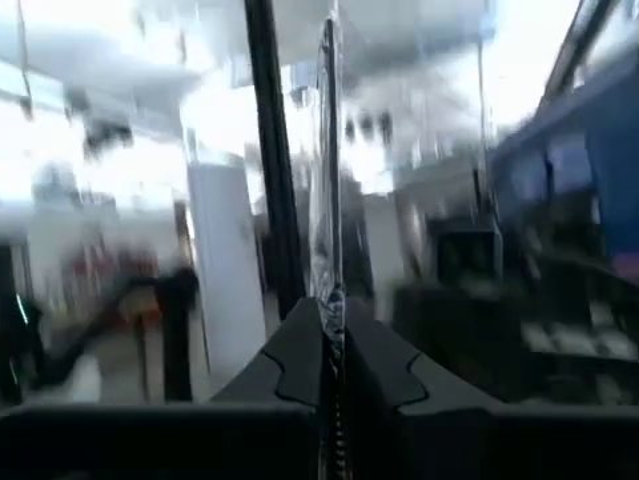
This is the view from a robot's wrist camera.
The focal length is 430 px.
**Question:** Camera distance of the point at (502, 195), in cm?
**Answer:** Somewhere near 132.4 centimetres.

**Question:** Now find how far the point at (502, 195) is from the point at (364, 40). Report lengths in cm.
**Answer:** Close to 269.6 centimetres.

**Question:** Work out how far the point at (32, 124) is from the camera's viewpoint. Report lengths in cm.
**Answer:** Roughly 342.3 centimetres from the viewpoint.

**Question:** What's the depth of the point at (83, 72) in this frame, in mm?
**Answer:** It's roughly 3339 millimetres from the lens.

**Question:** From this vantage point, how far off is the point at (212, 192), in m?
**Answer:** Roughly 4.129 metres.

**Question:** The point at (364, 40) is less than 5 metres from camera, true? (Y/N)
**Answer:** Y

